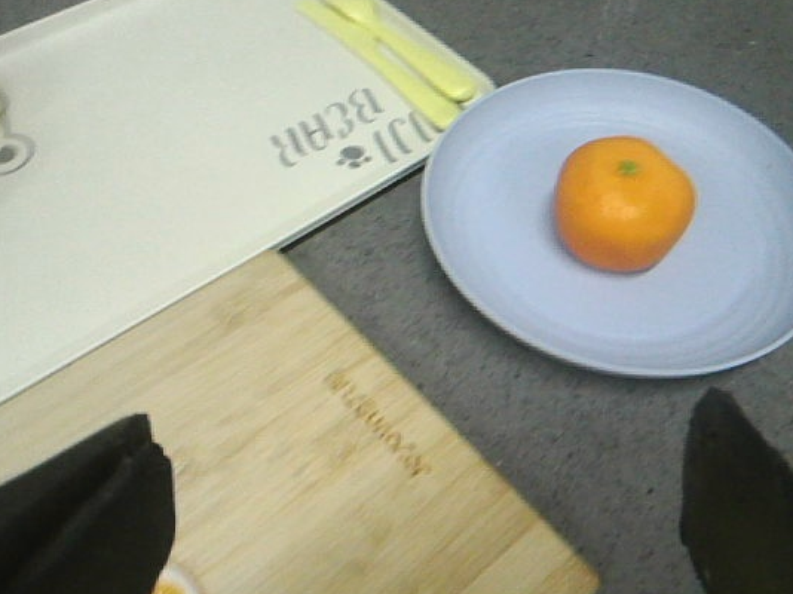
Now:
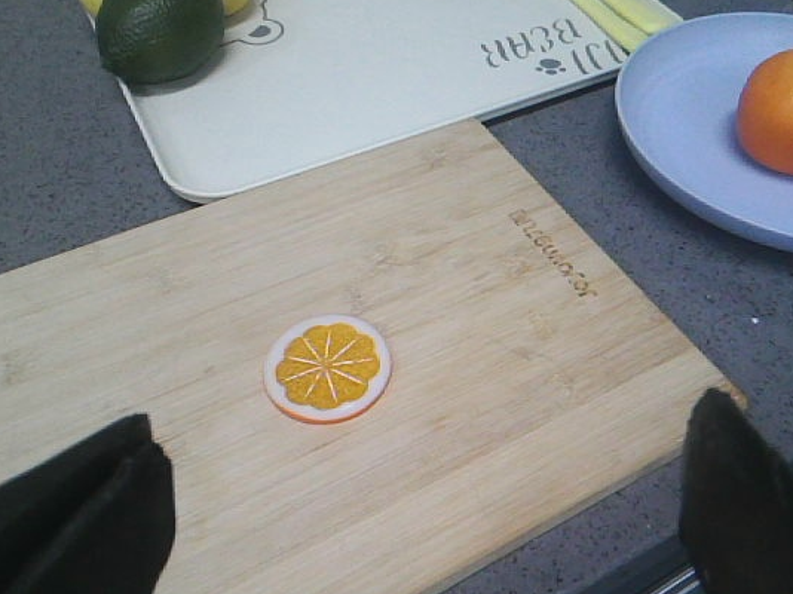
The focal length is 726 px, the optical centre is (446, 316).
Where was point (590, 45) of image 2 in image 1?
[394, 121]
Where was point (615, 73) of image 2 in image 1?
[423, 163]
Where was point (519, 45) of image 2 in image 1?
[314, 132]
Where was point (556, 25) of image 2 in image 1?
[353, 99]
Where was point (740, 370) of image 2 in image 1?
[589, 526]
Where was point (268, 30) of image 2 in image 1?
[13, 151]
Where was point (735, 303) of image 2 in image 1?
[578, 438]
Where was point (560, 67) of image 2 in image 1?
[364, 156]
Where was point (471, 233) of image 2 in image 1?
[284, 412]
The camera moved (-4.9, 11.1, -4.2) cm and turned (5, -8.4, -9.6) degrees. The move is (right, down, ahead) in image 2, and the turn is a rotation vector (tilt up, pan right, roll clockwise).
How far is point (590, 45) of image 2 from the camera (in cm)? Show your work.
Match in image 1: (394, 121)
Lens distortion: small
Corrected for the turn = (394, 121) rotated by (-5, 8.4, 9.6) degrees = (528, 190)
Parallax in y = 190 - 45 = 145 px
Pixels from centre = 190 - 316 = -126 px
Depth = (focal length * move down - pixels from centre * move ahead) / parallax = (726 * 11.1 - (-126) * (-4.2)) / 145 = (8058.6 - 529.2) / 145 = 7529.4 / 145 = 51.9 cm
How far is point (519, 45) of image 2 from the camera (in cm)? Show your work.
Match in image 1: (314, 132)
Lens distortion: small
Corrected for the turn = (314, 132) rotated by (-5, 8.4, 9.6) degrees = (449, 190)
Parallax in y = 190 - 45 = 145 px
Pixels from centre = 190 - 316 = -126 px
Depth = (focal length * move down - pixels from centre * move ahead) / parallax = (726 * 11.1 - (-126) * (-4.2)) / 145 = (8058.6 - 529.2) / 145 = 7529.4 / 145 = 51.9 cm
